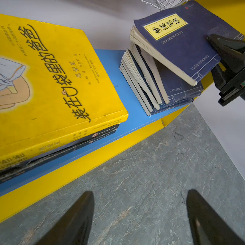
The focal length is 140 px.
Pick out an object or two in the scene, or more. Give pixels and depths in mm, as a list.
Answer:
- top navy paperback (172, 44): 204 mm
- shelf (106, 60): 318 mm

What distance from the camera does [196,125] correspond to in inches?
22.71

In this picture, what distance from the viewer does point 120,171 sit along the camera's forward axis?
0.350m

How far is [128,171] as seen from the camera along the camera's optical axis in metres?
0.356

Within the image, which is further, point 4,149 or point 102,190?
point 102,190

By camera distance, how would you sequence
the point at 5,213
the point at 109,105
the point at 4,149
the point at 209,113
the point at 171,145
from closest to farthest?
the point at 4,149
the point at 109,105
the point at 5,213
the point at 171,145
the point at 209,113

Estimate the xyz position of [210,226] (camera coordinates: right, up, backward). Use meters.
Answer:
(0.041, -0.046, -0.061)

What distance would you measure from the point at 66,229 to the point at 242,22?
406mm

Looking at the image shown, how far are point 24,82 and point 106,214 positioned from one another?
26.8 cm

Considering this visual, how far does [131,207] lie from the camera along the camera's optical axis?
315 millimetres

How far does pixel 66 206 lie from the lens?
278mm

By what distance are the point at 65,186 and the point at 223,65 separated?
372 millimetres

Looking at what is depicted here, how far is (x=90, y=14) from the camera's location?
39.0cm

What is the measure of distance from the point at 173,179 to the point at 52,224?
0.301 meters

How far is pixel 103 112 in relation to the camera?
0.169 m

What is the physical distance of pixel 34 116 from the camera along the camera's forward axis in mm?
135

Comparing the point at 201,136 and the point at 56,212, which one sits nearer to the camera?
the point at 56,212

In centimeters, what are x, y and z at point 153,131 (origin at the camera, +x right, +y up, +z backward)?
(10.6, -2.9, -45.0)
